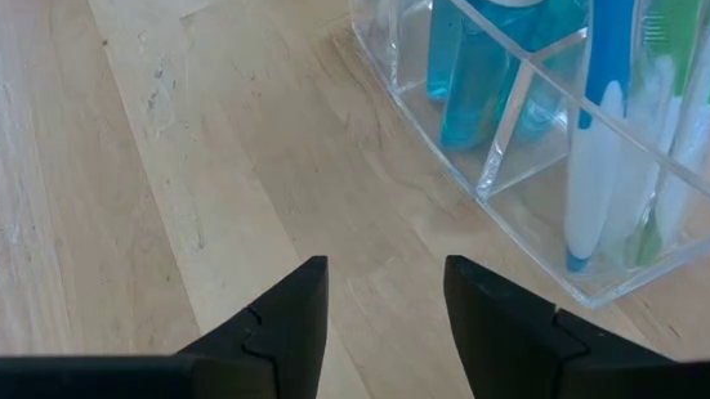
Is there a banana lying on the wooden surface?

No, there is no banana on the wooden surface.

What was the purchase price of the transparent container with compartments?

The purchase price of the container cannot be determined from the photo.

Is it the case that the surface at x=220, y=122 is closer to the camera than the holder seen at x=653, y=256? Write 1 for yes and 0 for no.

0

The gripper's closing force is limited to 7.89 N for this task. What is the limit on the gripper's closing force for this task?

The gripper's closing force is limited to 7.89 N.

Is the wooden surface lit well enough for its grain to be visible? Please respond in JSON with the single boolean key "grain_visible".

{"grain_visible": true}

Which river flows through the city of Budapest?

The Danube

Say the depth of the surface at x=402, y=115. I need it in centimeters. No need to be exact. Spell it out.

Twenty centimetres.

